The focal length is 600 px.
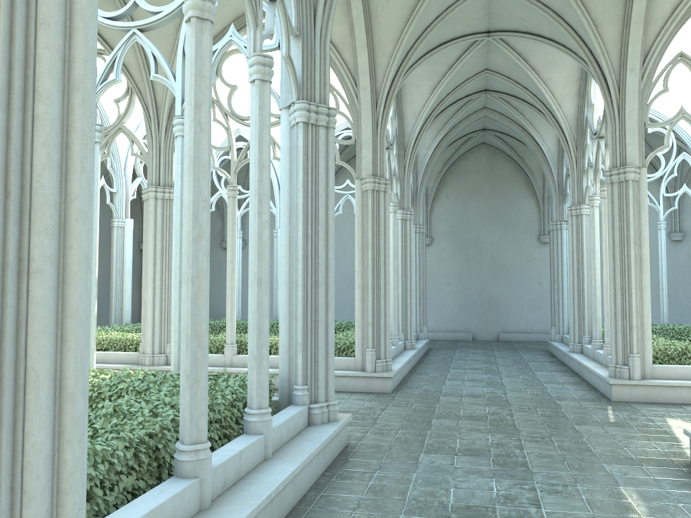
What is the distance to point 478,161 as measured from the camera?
2378cm

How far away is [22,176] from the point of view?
2.47 meters

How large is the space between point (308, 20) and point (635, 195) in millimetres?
6699

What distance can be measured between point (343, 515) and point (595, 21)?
9327mm

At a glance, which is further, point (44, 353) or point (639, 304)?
point (639, 304)

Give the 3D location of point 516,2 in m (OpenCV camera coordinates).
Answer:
(3.37, -5.06, 11.78)

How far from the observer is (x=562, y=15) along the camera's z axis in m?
11.0

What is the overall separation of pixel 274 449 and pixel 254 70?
11.6 ft

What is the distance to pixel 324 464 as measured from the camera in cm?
625

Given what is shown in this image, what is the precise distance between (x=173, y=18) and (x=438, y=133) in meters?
12.3

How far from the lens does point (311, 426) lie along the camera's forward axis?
6.68 metres

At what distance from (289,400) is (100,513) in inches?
132

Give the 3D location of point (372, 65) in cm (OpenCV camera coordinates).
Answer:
(52, -366, 1134)

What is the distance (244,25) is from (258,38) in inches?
298

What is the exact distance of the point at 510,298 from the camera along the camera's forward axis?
23240mm

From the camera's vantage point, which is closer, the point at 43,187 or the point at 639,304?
the point at 43,187

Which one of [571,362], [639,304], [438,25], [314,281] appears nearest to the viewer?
[314,281]

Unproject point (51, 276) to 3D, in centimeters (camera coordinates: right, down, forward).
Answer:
(-122, 7, 249)

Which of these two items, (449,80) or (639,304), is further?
(449,80)

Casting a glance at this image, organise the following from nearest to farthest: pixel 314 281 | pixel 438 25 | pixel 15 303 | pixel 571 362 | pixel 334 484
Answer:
pixel 15 303, pixel 334 484, pixel 314 281, pixel 438 25, pixel 571 362

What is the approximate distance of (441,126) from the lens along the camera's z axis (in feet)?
61.3

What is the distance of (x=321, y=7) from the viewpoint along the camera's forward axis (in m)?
7.11

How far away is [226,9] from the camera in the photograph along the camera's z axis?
12.0m
